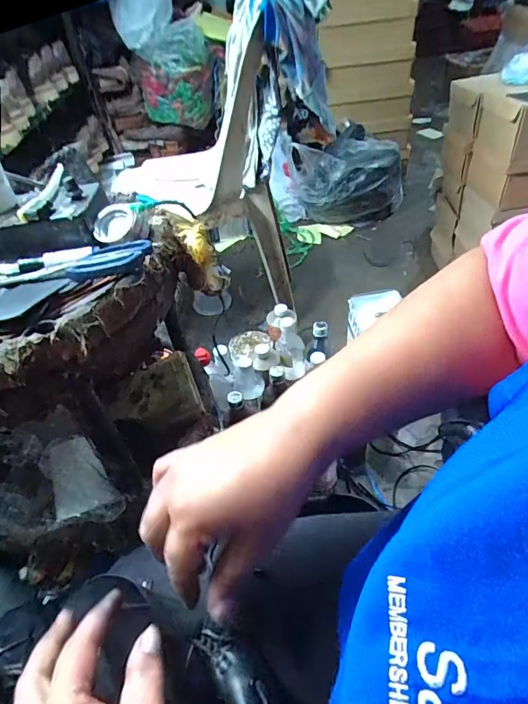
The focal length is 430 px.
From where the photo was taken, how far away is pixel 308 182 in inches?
60.08

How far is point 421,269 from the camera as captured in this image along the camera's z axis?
1.34 m

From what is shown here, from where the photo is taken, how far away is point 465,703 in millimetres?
149

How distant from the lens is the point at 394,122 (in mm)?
1681

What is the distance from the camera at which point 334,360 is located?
0.29 m

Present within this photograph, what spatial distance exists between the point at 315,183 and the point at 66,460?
1295 mm

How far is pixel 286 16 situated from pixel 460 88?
0.52 metres

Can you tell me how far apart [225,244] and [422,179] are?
827mm

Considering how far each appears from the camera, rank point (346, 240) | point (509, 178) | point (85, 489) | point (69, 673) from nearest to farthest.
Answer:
1. point (69, 673)
2. point (85, 489)
3. point (509, 178)
4. point (346, 240)

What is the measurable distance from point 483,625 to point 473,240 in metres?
1.08

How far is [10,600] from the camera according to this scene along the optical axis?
723 millimetres

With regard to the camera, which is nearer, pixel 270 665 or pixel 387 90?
pixel 270 665

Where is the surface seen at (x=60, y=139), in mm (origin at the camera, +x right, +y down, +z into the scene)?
(-601, -629, 1260)

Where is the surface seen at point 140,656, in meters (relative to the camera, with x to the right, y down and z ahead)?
(-0.072, 0.178, 0.250)

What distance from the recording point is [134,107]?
159.6 centimetres

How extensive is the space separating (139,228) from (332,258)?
3.425 ft

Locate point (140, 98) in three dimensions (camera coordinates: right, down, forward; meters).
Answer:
(-0.462, -0.945, 1.591)

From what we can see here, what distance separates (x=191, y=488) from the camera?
0.796 feet

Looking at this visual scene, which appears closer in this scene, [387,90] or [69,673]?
[69,673]

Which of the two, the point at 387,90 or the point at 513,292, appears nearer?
the point at 513,292

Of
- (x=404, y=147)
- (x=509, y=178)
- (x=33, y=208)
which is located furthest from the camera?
(x=404, y=147)

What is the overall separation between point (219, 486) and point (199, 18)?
1863 millimetres

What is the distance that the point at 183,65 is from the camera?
1.45 metres
